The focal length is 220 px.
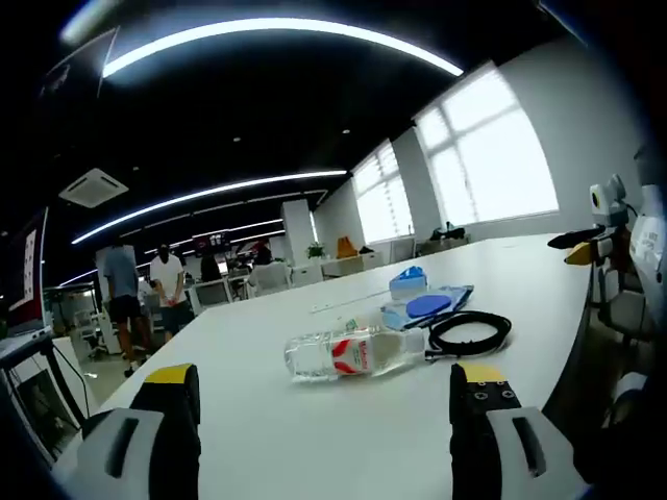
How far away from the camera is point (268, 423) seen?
0.183m

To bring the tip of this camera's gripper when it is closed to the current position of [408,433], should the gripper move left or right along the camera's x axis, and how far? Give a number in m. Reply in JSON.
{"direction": "right", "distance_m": 0.070}

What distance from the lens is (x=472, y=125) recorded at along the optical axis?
5.968 ft

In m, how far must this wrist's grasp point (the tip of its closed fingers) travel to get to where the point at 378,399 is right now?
0.132

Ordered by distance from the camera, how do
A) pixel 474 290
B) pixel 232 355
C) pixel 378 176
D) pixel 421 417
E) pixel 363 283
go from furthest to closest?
pixel 378 176 → pixel 363 283 → pixel 474 290 → pixel 232 355 → pixel 421 417

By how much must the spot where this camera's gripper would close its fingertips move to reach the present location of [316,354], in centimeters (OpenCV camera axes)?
(-1.3, 6.2, 13.3)

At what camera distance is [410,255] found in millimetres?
2947

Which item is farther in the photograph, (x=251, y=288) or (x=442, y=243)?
(x=251, y=288)

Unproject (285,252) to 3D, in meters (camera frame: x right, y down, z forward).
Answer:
(-1.066, -0.283, 5.296)

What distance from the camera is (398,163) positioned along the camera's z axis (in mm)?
3287

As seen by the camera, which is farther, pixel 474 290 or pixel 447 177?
pixel 447 177

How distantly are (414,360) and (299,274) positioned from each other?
3.132 meters

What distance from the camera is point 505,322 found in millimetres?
241

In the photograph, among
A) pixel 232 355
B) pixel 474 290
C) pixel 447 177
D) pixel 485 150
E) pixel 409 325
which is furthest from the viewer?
pixel 447 177

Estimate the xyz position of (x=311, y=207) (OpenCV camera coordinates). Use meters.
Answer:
(-0.467, -1.491, 5.679)

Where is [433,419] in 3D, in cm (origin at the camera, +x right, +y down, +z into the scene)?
(9.3, 13.8, 14.4)

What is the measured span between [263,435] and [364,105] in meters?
3.557

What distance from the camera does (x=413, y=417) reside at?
0.156 m

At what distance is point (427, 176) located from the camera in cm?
277.4

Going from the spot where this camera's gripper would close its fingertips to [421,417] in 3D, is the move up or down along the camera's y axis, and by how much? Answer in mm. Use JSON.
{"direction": "down", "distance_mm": 89}

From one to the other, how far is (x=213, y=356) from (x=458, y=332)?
0.471 metres

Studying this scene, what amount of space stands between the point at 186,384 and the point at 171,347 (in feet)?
1.925

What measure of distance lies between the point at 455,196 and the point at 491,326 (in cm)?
278.5

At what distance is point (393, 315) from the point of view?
40.5cm

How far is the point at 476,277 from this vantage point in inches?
22.53

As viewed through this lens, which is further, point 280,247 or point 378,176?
point 280,247

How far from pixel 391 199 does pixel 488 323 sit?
3.892 metres
